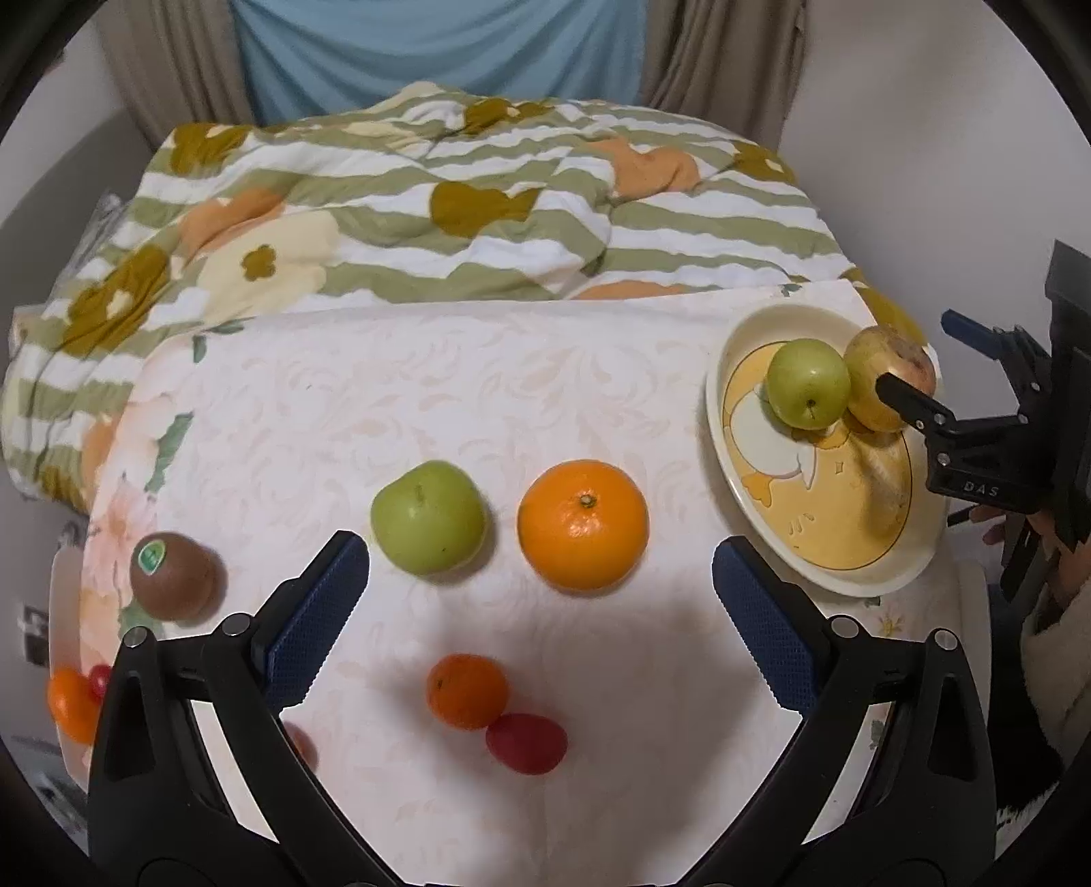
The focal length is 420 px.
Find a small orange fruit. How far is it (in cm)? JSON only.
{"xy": [581, 522], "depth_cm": 16.1}
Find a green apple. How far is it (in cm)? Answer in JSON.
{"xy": [429, 522], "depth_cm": 16.2}
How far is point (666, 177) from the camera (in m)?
0.68
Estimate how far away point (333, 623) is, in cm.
8.2
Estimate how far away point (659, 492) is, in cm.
21.6
